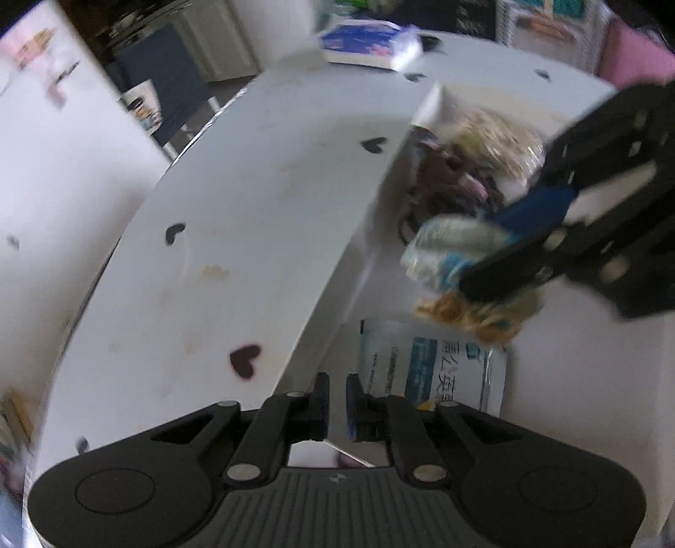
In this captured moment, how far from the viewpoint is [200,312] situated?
239 millimetres

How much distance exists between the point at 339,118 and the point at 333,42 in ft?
0.593

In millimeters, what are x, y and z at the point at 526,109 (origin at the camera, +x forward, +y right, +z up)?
(220, 185, 193)

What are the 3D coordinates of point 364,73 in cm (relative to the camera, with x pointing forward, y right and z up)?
(32.8, 3.6, 30.7)

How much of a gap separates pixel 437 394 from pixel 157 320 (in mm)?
234

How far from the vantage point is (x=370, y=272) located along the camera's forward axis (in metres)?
0.210

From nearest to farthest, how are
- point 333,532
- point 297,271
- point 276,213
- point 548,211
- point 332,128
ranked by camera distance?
point 333,532 → point 548,211 → point 297,271 → point 276,213 → point 332,128

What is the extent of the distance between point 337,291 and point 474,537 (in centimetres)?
15.8

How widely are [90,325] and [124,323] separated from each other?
0.221ft

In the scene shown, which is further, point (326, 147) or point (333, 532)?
point (326, 147)

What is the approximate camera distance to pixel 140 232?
30.0cm

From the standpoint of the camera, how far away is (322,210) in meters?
0.251

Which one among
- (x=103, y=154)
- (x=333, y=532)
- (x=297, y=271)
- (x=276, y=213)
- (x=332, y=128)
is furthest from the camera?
(x=103, y=154)

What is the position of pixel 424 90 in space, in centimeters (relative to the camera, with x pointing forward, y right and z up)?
(29.2, 10.2, 25.2)

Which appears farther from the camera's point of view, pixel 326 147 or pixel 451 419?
pixel 326 147

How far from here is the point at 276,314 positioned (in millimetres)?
224

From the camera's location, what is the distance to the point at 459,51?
1.050 feet

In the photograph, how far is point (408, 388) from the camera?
16.1cm

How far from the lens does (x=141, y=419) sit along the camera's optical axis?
0.214 meters

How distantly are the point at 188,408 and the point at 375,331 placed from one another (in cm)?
15.0

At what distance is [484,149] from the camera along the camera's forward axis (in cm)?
20.0

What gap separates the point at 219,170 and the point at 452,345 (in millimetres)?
292

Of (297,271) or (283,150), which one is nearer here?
(297,271)
